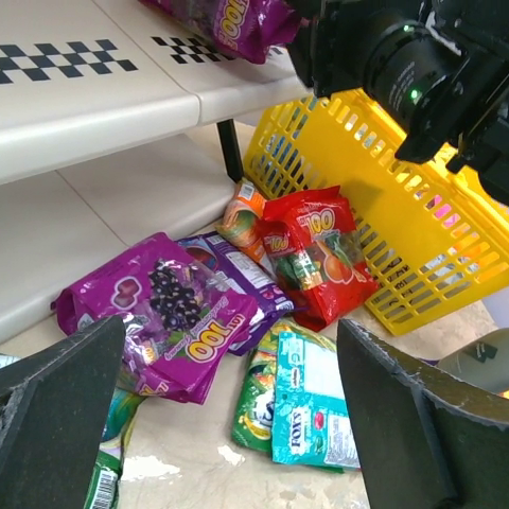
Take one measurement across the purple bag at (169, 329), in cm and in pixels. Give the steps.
Actual span: about 14.1 cm
Edge pixels: (91, 272), (217, 364)
Apparent span = sqrt((217 - 91)^2 + (364 - 272)^2) = 156 px
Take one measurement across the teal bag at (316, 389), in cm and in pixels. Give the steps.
Actual span: about 12.9 cm
Edge pixels: (316, 341), (316, 464)
Apparent span = 464 - 341 = 123 px
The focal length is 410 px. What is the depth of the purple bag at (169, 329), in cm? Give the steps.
Distance from the camera = focal length * actual span / apparent span = 410 * 14.1 / 156 = 37.1 cm
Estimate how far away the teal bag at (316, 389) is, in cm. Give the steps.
Distance from the camera = focal length * actual span / apparent span = 410 * 12.9 / 123 = 43.0 cm
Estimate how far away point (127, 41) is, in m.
0.325
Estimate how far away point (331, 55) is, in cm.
32.7
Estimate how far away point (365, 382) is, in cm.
11.1
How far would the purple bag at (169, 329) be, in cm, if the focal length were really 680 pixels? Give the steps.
Distance from the camera = focal length * actual span / apparent span = 680 * 14.1 / 156 = 61.5 cm
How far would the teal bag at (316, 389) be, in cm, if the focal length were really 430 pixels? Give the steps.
Distance from the camera = focal length * actual span / apparent span = 430 * 12.9 / 123 = 45.1 cm
